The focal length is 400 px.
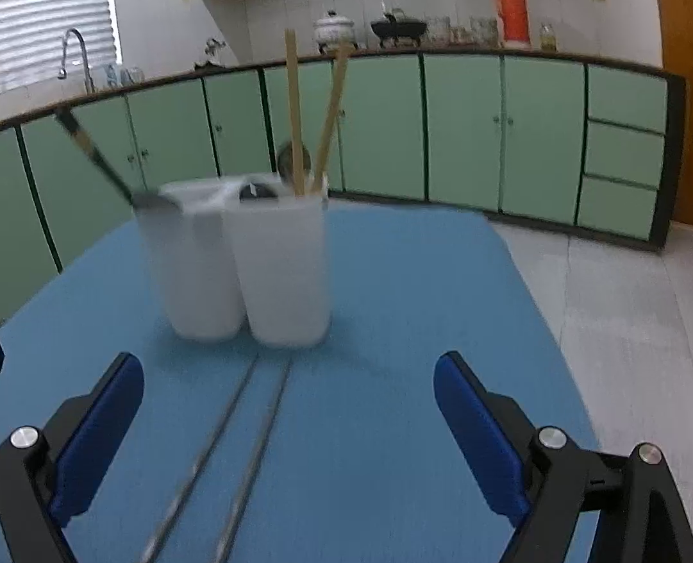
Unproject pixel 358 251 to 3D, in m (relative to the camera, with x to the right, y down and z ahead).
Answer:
(0.014, -0.035, 0.454)

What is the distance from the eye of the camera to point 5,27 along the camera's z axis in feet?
3.36

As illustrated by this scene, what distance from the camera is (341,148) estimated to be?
194.7 cm

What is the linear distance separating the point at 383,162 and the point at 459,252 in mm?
1538

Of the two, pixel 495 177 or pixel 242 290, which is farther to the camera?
pixel 495 177

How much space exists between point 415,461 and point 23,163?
1.52 m

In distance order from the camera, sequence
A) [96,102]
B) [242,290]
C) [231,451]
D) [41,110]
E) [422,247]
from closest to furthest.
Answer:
[231,451], [242,290], [422,247], [41,110], [96,102]

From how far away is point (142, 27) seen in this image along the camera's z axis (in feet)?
5.56

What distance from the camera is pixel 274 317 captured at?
30.3cm

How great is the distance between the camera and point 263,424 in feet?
0.80

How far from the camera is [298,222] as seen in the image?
0.848ft

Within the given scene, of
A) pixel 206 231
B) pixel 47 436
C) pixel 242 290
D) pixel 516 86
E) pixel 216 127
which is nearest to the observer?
pixel 47 436

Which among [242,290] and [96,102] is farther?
[96,102]

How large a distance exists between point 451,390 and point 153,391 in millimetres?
245

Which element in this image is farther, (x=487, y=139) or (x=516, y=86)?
(x=487, y=139)

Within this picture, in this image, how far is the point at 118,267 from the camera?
17.61 inches

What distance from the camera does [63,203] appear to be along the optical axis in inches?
47.26

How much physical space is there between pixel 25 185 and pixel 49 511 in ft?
5.01

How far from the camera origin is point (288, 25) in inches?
87.90

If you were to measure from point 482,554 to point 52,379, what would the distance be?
0.35 metres

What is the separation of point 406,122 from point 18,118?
5.347 feet

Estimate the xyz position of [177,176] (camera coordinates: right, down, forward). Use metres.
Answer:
(-0.767, -0.482, 1.643)

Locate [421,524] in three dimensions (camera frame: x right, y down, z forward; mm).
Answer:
(45, 130, 181)
